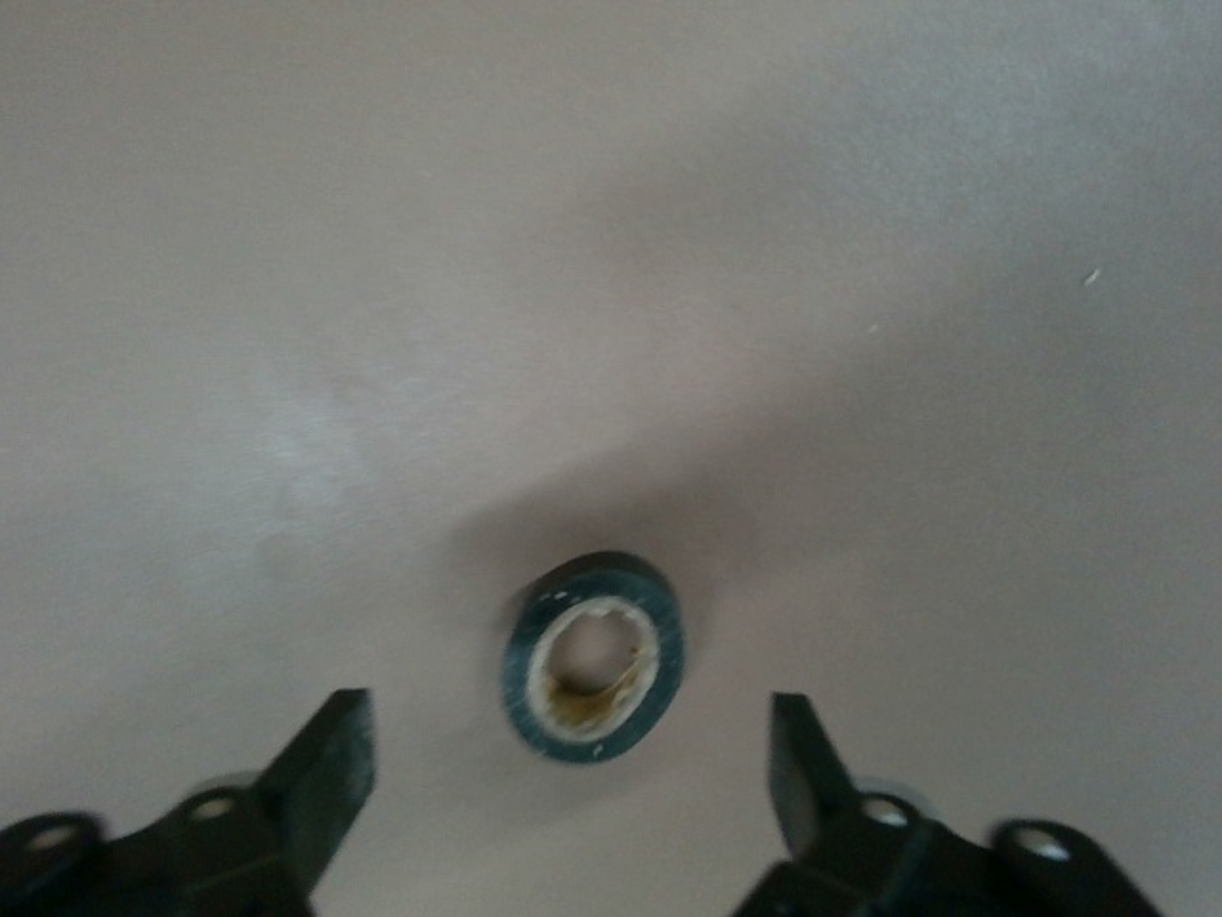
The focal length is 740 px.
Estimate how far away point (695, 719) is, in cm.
21.9
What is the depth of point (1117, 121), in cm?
18.7
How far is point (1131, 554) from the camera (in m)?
0.209
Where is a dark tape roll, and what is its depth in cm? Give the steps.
Location: (566, 725)
Opposite edges: (592, 554), (592, 761)
Apparent size = 761 − 554 = 207 px
True size ≈ 5.6 cm
Distance from the camera = focal length × true size / apparent size = 740 × 5.6 / 207 = 20.0 cm
